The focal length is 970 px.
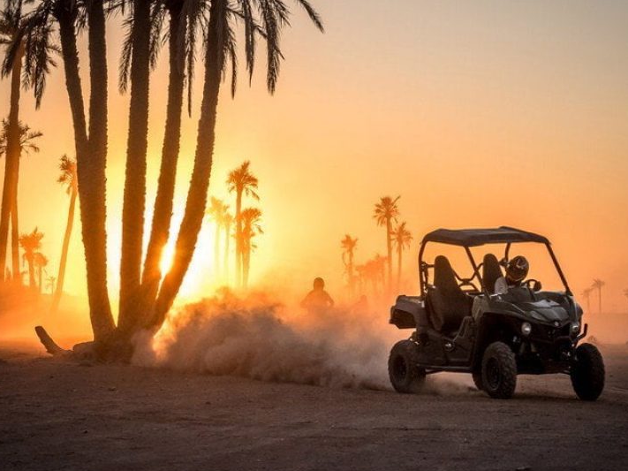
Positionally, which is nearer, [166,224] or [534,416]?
[534,416]

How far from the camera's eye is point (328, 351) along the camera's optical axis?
19.6 m

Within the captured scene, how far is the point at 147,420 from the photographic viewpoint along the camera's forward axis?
12160 mm

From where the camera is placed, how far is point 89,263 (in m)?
23.7

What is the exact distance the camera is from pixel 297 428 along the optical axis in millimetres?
11183

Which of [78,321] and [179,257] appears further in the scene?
[78,321]

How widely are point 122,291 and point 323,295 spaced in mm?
5028

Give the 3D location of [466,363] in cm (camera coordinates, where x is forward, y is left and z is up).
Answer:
(1522, -239, -201)

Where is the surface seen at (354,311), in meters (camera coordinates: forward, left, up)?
(20.39, -0.85, -1.59)

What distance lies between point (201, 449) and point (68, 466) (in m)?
1.39

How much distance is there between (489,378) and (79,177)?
12866mm

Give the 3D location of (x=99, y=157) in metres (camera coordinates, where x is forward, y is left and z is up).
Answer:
(23.62, 5.18, 1.88)

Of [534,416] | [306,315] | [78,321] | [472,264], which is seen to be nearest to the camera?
[534,416]

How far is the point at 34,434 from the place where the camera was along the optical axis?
35.4 ft

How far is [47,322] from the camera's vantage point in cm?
6775

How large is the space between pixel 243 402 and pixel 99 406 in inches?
82.7

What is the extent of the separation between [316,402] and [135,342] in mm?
9190

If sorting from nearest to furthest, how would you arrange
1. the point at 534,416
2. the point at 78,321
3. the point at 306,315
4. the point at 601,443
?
the point at 601,443
the point at 534,416
the point at 306,315
the point at 78,321

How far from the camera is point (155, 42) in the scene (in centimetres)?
2522

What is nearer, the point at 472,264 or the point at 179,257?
the point at 472,264

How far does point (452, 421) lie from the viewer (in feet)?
38.1

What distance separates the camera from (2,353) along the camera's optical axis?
29017 millimetres

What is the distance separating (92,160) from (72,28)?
3414 millimetres
